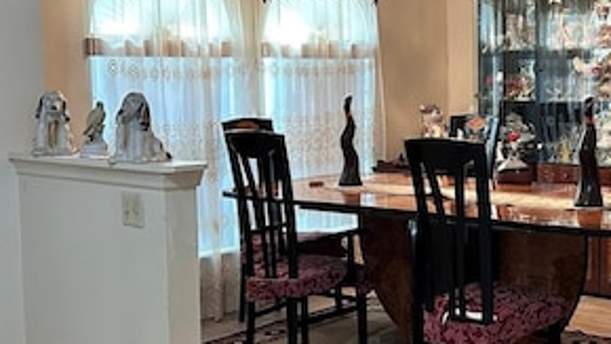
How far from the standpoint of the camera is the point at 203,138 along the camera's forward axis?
5334 mm

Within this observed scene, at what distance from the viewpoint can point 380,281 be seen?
4591 mm

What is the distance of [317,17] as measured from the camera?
5860 mm

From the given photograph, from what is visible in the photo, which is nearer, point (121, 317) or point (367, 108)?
point (121, 317)

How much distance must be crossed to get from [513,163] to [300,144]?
59.1 inches

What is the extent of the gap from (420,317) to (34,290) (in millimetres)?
1609

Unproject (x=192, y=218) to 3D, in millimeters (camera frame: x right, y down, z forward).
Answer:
(-353, 147, 3215)

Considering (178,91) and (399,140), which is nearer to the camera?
(178,91)

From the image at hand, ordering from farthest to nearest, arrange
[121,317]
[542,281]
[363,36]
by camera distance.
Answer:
1. [363,36]
2. [542,281]
3. [121,317]

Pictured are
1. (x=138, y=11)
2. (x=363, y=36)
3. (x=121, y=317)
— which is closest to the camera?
(x=121, y=317)

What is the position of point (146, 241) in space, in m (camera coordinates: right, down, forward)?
(-0.50, 0.22, 3.24)

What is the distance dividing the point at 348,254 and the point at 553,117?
1.99m

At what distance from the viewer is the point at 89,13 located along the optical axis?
4.93 metres

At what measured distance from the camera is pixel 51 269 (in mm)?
3673

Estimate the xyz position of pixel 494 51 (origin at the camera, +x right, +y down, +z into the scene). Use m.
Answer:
(1.19, -0.76, 6.09)

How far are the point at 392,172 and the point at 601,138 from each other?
1328 mm

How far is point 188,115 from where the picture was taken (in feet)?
17.3

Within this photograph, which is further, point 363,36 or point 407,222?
point 363,36

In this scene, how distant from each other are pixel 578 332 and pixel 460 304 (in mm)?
1610

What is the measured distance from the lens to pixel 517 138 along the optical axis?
205 inches

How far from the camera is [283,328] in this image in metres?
5.28

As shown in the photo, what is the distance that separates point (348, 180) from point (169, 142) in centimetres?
101

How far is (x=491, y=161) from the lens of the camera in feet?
17.5
